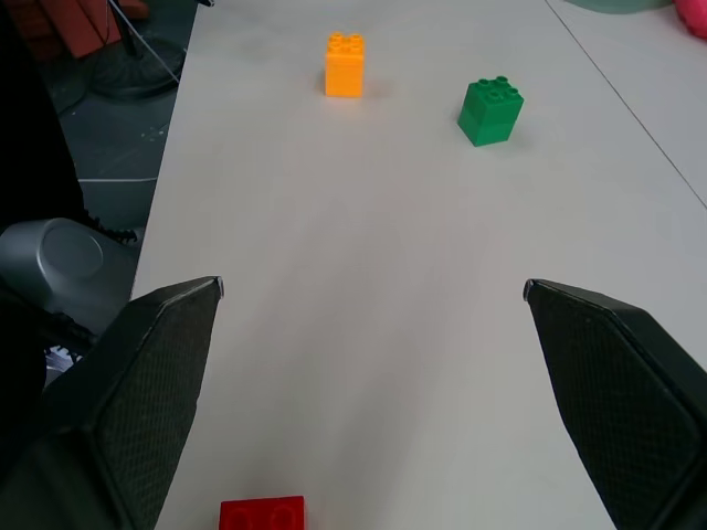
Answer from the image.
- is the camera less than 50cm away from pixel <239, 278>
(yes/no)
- Yes.
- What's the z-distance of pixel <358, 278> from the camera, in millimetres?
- 257mm.
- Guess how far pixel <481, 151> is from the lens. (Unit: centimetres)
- 33.3cm.
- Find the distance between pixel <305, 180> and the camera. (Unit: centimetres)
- 30.7cm.
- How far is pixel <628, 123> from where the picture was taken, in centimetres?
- 36.6cm.
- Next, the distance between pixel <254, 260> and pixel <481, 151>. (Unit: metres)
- 0.191m.
